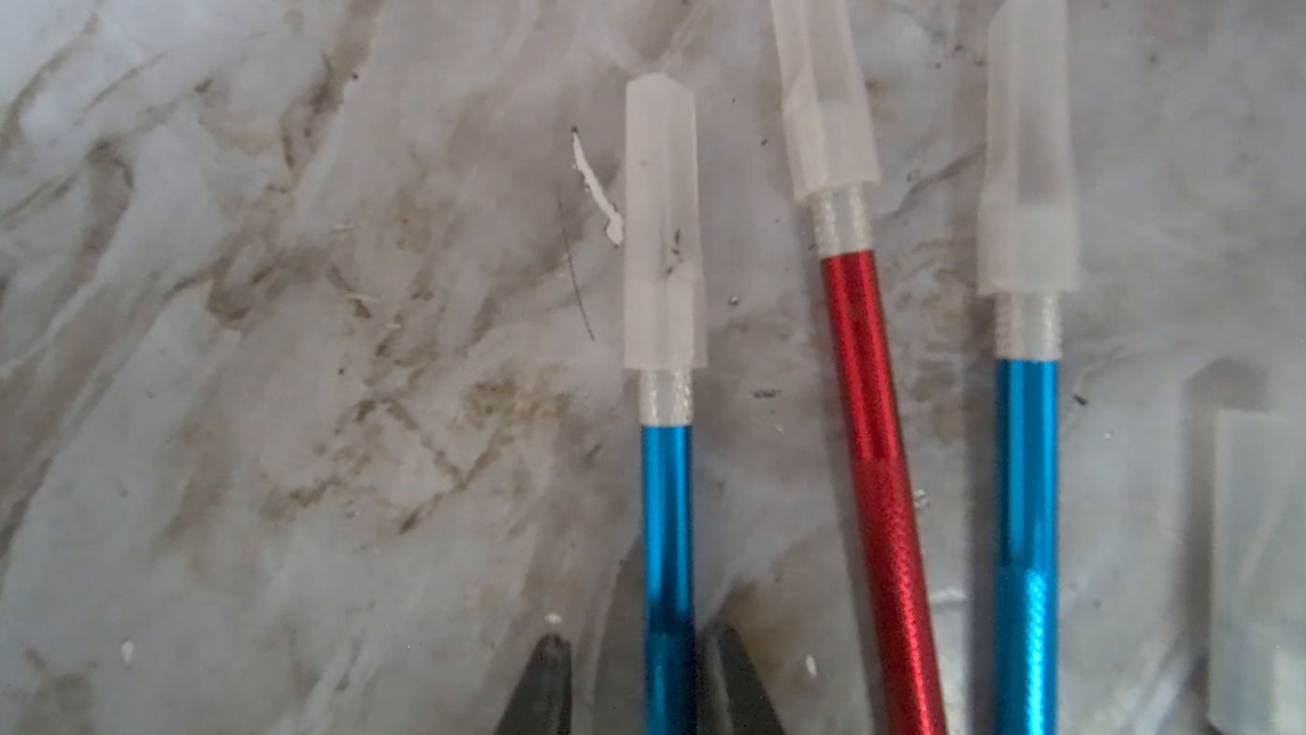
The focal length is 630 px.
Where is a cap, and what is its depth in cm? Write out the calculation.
Location: (832, 152)
Opposite edges: (778, 53), (852, 40)
Size in the image = sqrt((852 - 778)^2 + (53 - 40)^2) = 75 px
Physical size: about 1.0 cm
Distance from the camera = focal length * physical size / size in the image = 630 * 1.0 / 75 = 8.4 cm
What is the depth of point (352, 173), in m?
0.109
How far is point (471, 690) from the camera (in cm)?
10.2
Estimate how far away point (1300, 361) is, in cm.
9.0
